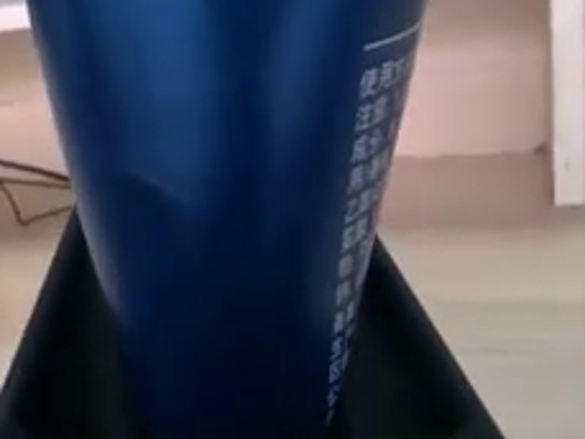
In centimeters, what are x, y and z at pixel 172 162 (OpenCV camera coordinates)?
(-0.9, -0.4, 6.1)

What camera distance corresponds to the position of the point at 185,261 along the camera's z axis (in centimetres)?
6.7

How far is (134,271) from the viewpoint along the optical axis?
7.0 cm

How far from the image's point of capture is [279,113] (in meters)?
0.060

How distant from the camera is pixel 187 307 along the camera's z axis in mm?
71

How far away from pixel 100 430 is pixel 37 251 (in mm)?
559

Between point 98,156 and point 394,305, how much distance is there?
48 millimetres

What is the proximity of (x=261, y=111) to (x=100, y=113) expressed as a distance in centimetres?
1.2

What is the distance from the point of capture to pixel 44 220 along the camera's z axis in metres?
0.669

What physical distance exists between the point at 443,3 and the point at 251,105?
57.8 cm

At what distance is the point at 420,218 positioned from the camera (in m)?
0.563

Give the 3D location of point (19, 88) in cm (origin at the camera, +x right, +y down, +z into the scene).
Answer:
(-24.4, -11.8, 72.4)

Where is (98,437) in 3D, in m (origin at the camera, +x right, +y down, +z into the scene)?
(-0.019, 0.021, 0.080)

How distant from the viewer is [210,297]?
0.070m

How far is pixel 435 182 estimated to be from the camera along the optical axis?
61.6cm

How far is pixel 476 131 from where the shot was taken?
2.119 ft

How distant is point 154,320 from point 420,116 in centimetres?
59.4
